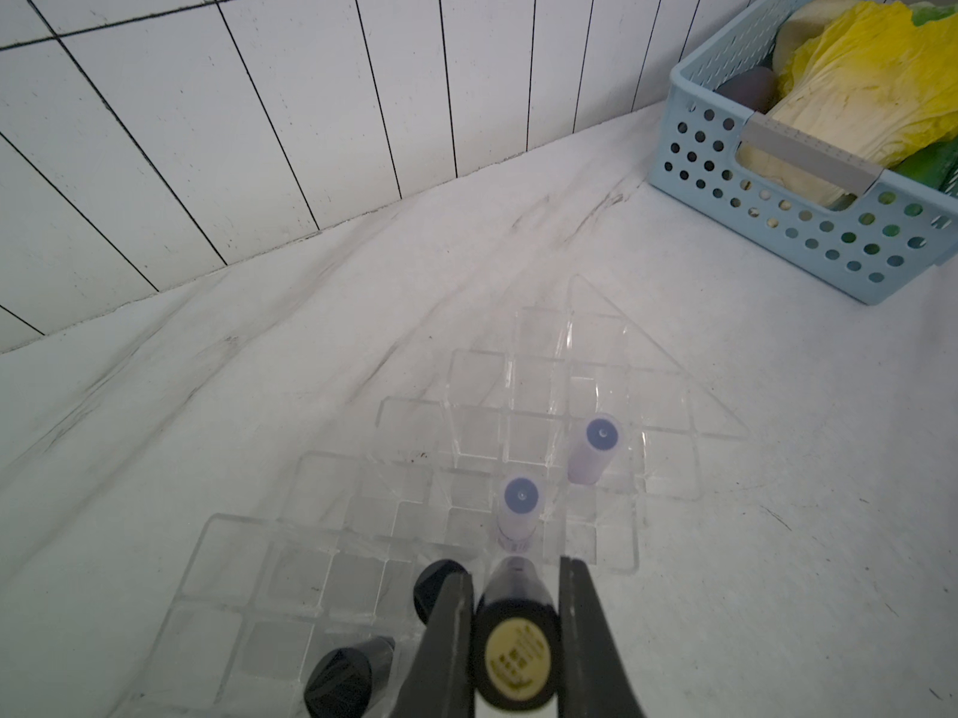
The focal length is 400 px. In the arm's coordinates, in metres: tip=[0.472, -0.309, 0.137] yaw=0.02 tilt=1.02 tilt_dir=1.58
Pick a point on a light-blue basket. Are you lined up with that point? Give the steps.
Light-blue basket: at (906, 225)
Going straight down, the gripper lands at: (485, 608)
Offset right in the picture ≈ 0.243 m
Offset up in the picture ≈ 0.177 m
Picture right, in the arm's axes = (cos(yaw), sin(yaw)) = (cos(0.02), sin(0.02)) = (1.000, 0.020)
Picture up, in the arm's axes = (-sin(yaw), cos(yaw)) = (-0.020, 1.000)
Move = offset right × picture right + offset up × picture up = 0.243 × (1.000, 0.020) + 0.177 × (-0.020, 1.000) = (0.239, 0.182) m
New position = tip + move = (0.472, -0.309) + (0.239, 0.182) = (0.711, -0.127) m
Distance to move = √(0.239² + 0.182²) = 0.300 m
Lined up (within 0.02 m)? 0.300 ≥ 0.02, so no
